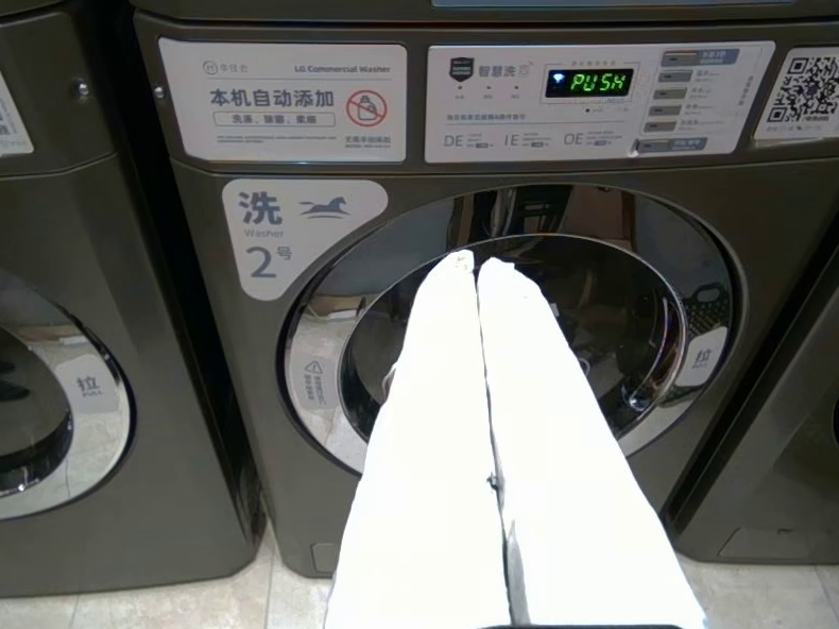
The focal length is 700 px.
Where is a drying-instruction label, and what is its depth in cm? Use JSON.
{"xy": [280, 103], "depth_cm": 56.0}
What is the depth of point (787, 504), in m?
1.093
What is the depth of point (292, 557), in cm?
118.2
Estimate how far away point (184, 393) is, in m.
0.875
